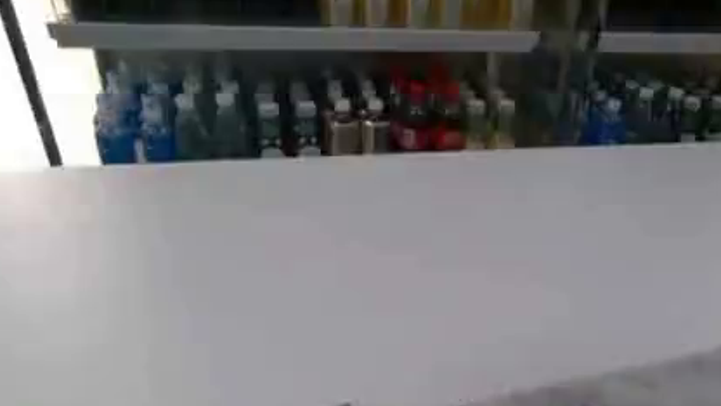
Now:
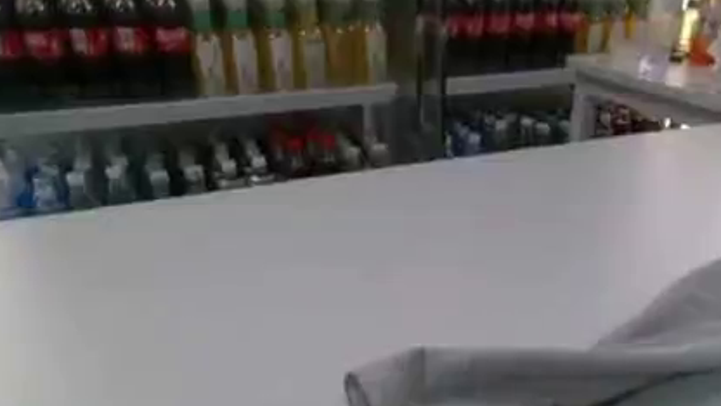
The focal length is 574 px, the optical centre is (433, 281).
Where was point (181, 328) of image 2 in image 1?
[338, 378]
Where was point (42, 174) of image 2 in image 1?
[151, 93]
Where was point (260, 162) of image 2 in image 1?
[377, 105]
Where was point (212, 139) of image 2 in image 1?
[327, 73]
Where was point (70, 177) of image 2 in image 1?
[178, 100]
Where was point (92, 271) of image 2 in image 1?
[216, 257]
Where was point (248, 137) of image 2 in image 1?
[366, 76]
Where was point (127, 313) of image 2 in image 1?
[262, 336]
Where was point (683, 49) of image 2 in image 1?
out of view
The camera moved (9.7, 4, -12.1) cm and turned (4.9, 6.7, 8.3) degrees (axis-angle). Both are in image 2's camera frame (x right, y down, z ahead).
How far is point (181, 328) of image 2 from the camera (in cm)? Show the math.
Match in image 1: (338, 378)
Lens distortion: small
Corrected for the turn = (338, 378) rotated by (-4.9, -6.7, -8.3) degrees = (284, 451)
Shift in y = 451 - 328 = 123 px
Pixels from centre = 451 - 281 = 170 px
Depth = (focal length × move down - pixels from centre × move ahead) / shift = (574 × 4 - 170 × (-12.1)) / 123 = (2296 - (-2057)) / 123 = 4353 / 123 = 35.4 cm
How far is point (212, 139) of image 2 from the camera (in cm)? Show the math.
Match in image 1: (327, 73)
Lens distortion: small
Corrected for the turn = (327, 73) rotated by (-4.9, -6.7, -8.3) degrees = (234, 144)
Shift in x = 234 - 212 = 22 px
Pixels from centre = 234 - 433 = -199 px
Depth = (focal length × move right - pixels from centre × move ahead) / shift = (574 × 9.7 - (-199) × (-12.1)) / 22 = (5567.8 - 2407.9) / 22 = 3159.9 / 22 = 143.6 cm
